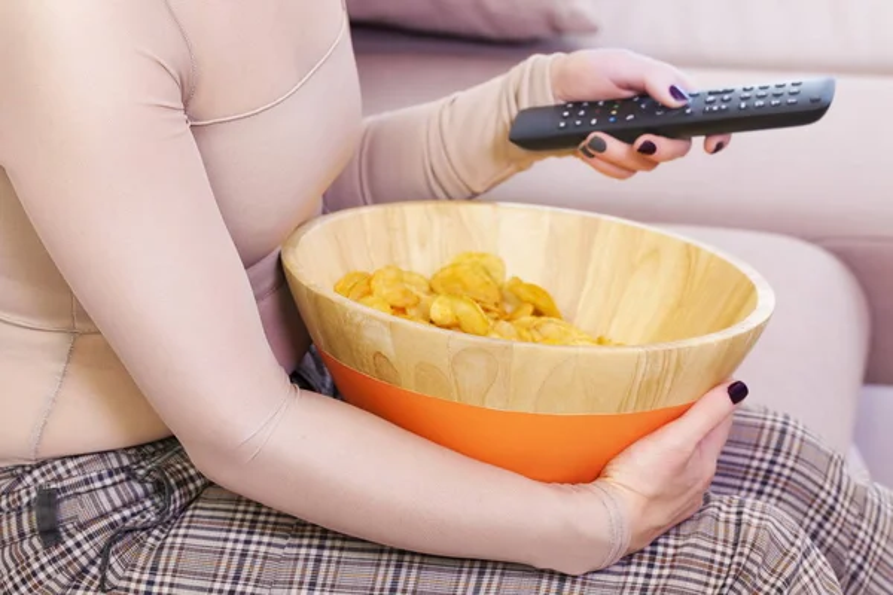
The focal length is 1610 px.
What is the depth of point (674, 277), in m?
1.000
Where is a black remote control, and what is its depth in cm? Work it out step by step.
Location: (676, 119)
Endpoints: (509, 134), (831, 98)
Size in pixels = √((831 - 509)² + (134 - 98)²) = 324 px
Real size ≈ 19.5 cm
Distance from the camera = focal length · real size / size in pixels = 1610 · 19.5 / 324 = 96.9 cm
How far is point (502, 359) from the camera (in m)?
0.816
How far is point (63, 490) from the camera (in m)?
0.877
